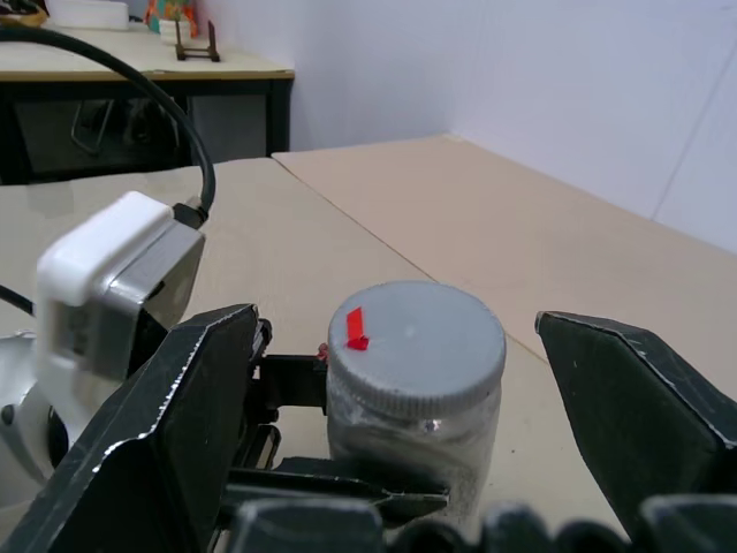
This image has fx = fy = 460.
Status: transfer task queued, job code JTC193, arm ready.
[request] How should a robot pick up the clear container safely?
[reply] Grip it gently around its sides and keep it upright so that it doesn't tip or slip.
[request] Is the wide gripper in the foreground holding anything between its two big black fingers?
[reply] No, its fingers are open on either side of the jar, which a second black gripper seems to be holding or touching.
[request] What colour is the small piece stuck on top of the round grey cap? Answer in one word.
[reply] Red
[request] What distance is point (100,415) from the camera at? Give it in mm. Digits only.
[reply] 61
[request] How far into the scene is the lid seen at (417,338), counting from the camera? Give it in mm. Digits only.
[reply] 121
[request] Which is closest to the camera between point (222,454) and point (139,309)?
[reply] point (222,454)
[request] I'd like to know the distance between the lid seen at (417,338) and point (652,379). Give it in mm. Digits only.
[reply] 61
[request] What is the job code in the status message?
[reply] JTC193
